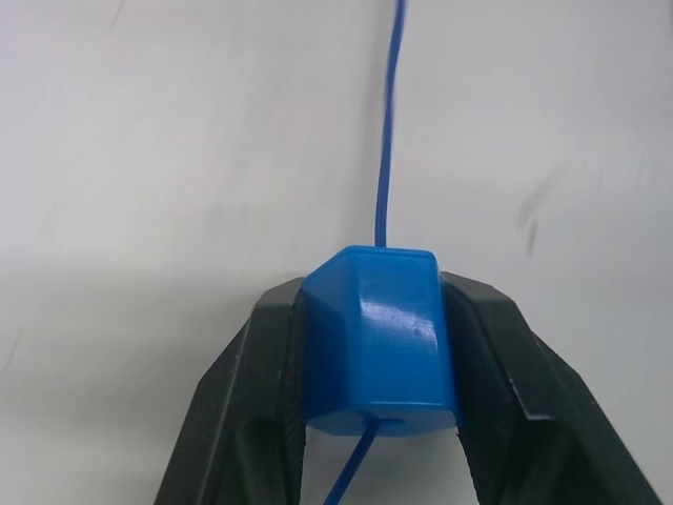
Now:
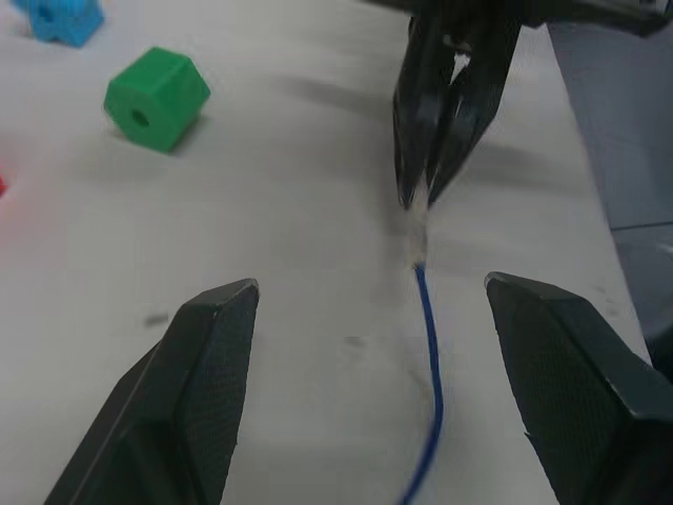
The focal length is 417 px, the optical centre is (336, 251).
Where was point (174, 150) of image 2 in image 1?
out of view
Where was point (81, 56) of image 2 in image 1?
out of view
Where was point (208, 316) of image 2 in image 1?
on the gripper
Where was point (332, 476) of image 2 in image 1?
out of view
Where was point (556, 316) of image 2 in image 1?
on the gripper
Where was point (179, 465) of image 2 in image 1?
on the gripper
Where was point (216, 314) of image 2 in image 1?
on the gripper
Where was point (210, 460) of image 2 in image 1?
on the gripper
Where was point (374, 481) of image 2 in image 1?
out of view
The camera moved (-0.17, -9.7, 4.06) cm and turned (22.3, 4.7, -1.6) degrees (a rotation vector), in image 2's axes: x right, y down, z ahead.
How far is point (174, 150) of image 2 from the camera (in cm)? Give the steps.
Same point in image 1: out of view, so can't triangulate
Depth by eye ≈ 18.2 cm
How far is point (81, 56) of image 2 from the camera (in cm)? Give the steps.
Same point in image 1: out of view, so can't triangulate
Depth by eye ≈ 21.3 cm
